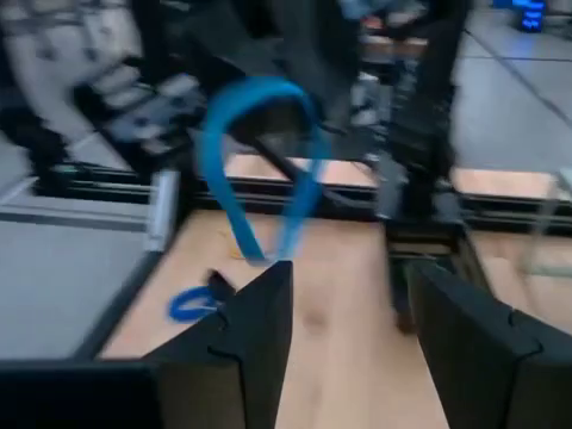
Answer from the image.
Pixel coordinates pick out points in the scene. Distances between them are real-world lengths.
Q1. I'm wondering how far point column 317, row 303 is from point column 402, row 392.
A1. roughly 141 millimetres

Q2. Checking: how far is point column 437, row 247 from my camera right now?
A2. About 513 millimetres.

Q3. Is point column 54, row 91 nearer the camera than point column 349, row 227, or is it the reverse?
A3. Point column 349, row 227, by the look of it.

Q4. how about point column 402, row 392, is it farther than 700 millimetres from the camera
Reply YES or NO.
A4. NO

Q5. Which is the far one, point column 545, row 182 or point column 317, row 303?
A5. Point column 545, row 182, it's more distant.

Q6. distance camera point column 25, row 153
A6. Approximately 640 millimetres.

